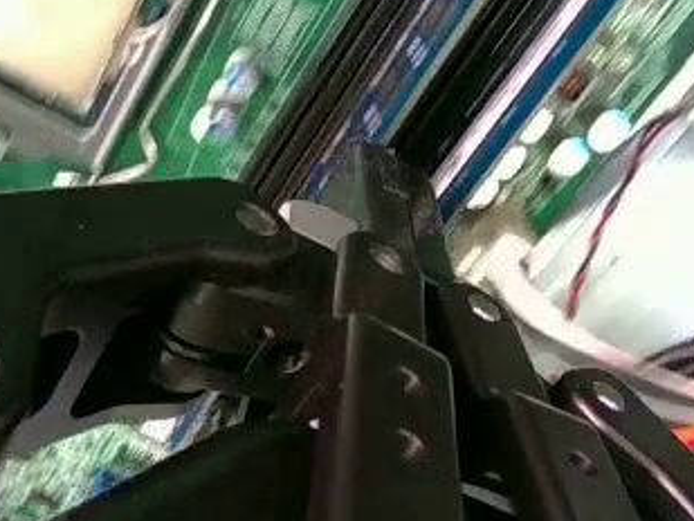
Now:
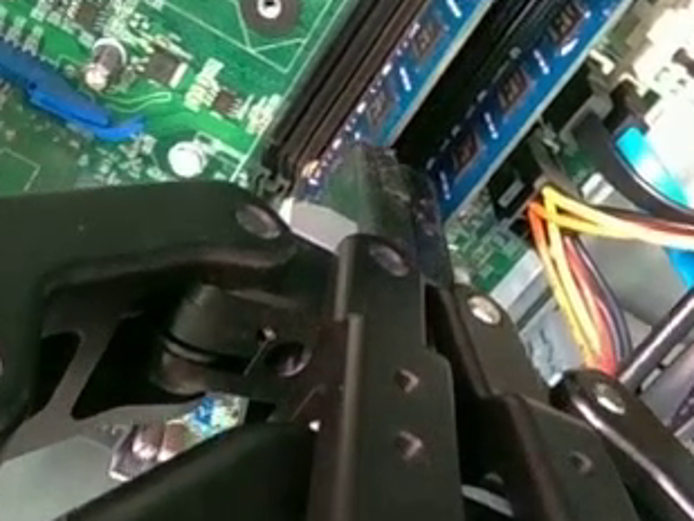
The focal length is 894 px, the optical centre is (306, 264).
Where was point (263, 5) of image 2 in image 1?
hidden
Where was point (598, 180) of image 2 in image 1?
hidden
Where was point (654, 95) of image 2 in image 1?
hidden
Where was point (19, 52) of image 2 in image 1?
out of view
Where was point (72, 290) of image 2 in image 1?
on the gripper
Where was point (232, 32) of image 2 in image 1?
hidden
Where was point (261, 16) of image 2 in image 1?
hidden
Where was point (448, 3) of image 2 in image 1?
hidden
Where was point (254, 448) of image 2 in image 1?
on the gripper
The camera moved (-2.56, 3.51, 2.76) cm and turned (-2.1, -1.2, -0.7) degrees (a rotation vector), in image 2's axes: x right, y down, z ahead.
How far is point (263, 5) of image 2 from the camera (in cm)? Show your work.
Same point in image 1: hidden, so can't triangulate
Depth ~ 17.9 cm
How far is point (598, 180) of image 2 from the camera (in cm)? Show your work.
Same point in image 1: hidden, so can't triangulate
Depth ~ 17.5 cm
